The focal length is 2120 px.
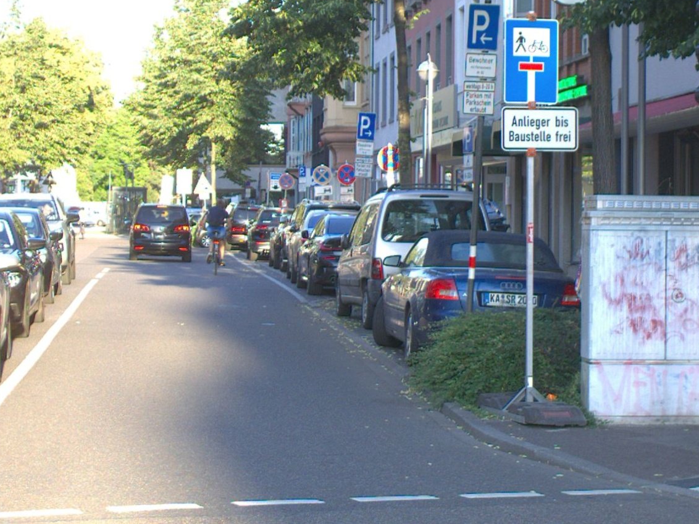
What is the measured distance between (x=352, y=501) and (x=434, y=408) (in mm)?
5316

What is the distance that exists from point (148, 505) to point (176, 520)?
363 mm

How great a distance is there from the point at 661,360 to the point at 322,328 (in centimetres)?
1028

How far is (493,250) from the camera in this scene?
846 inches

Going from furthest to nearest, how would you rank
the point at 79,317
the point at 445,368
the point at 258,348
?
the point at 79,317, the point at 258,348, the point at 445,368

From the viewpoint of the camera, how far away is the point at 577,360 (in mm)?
16763

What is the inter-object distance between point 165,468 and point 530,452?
2.78 metres

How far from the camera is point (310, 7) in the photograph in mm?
31802

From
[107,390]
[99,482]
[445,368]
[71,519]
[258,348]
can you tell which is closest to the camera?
[71,519]

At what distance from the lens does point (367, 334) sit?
25.1m

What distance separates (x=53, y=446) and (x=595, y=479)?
11.0 feet

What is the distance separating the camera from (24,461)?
12228 mm

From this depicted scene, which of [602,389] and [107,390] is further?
[107,390]

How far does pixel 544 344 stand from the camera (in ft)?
53.2

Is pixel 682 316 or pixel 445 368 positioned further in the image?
pixel 445 368

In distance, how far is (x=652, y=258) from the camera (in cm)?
1534

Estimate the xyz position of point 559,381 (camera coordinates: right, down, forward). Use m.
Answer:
(1.62, 0.91, 16.32)

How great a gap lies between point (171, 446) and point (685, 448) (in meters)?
3.28

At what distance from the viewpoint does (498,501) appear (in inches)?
443

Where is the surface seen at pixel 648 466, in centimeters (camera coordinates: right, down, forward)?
(183, 125, 1300)

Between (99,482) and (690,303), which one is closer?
(99,482)

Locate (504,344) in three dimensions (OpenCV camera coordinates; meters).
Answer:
(1.23, 0.66, 16.93)

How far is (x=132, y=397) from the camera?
16400mm
